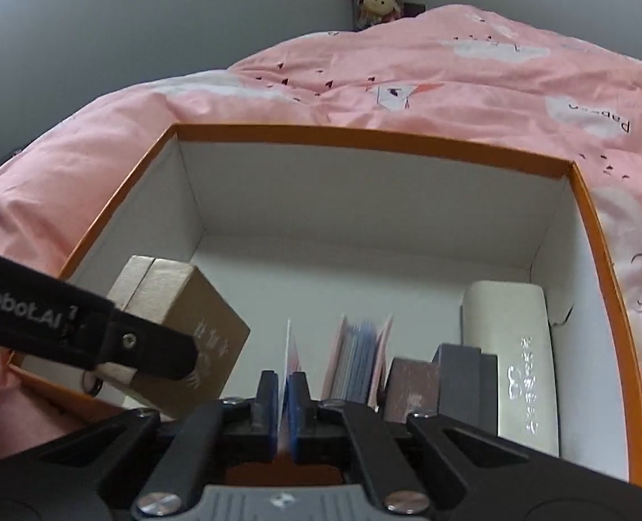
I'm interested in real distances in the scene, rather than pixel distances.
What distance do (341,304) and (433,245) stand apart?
9.2 cm

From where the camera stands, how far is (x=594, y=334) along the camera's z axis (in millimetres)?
201

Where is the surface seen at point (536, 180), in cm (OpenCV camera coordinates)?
(15.5, -5.8, 27.0)

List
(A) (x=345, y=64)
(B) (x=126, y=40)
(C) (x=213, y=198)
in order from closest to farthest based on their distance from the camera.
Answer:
(C) (x=213, y=198) → (A) (x=345, y=64) → (B) (x=126, y=40)

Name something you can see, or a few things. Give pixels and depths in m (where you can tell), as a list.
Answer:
- thin white card [292,353]
- orange box [590,219]: 0.223 m

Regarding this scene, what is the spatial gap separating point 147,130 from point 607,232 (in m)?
0.452

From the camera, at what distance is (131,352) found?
129 millimetres

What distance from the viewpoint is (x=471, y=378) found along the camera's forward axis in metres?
0.197

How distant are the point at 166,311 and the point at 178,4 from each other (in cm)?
156.8

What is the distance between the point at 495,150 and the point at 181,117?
319 millimetres

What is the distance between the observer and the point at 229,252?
36.7 centimetres

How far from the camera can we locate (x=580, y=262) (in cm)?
23.2

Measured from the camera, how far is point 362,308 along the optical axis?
0.321 meters

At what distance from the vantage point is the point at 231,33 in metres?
1.534

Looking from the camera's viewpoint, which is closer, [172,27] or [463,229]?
[463,229]

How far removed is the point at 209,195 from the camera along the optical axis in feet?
1.143

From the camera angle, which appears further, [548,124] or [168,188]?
[548,124]

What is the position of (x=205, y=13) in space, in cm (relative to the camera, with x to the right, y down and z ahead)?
(-42.8, -97.4, 140.1)
